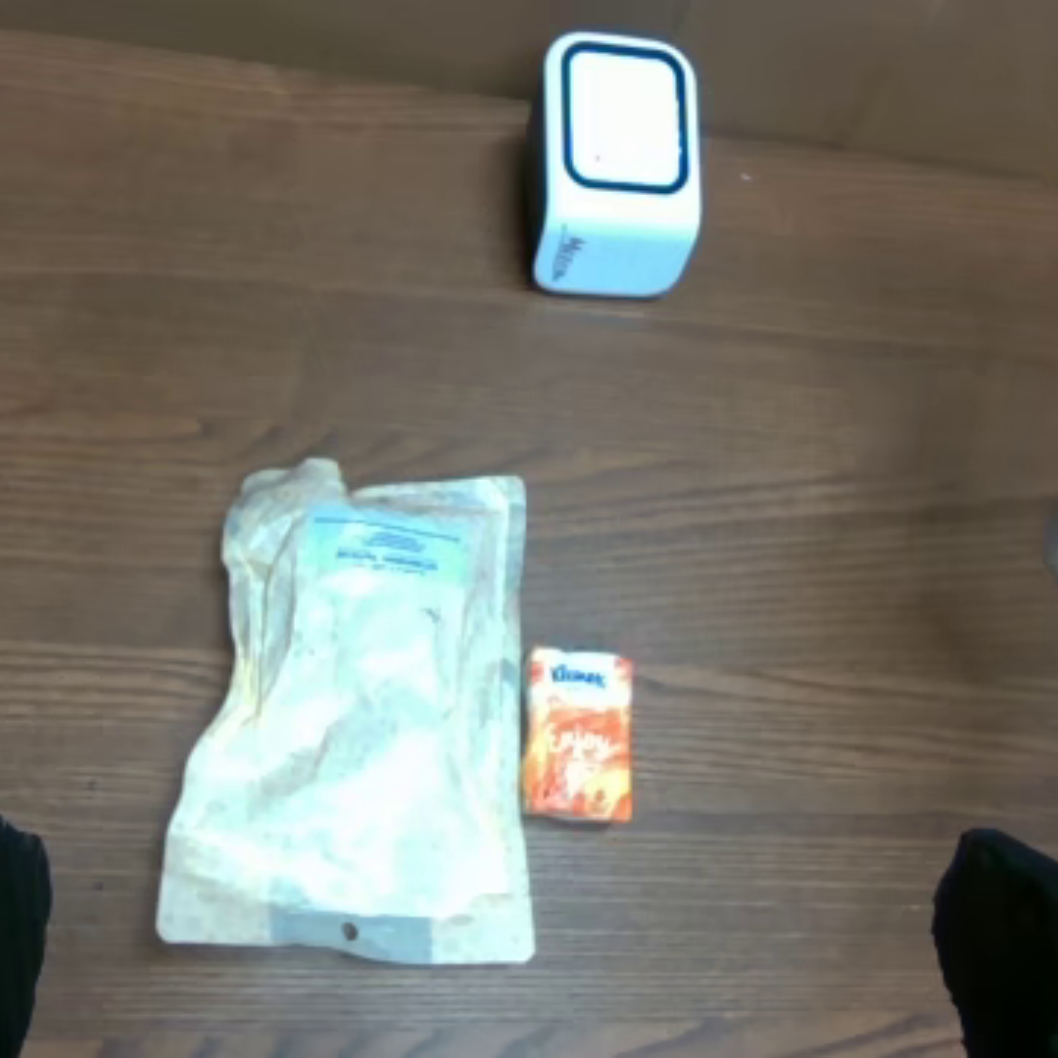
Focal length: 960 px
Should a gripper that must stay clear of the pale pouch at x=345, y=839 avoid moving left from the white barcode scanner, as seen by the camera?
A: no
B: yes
B
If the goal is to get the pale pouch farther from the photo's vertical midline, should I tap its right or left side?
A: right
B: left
A
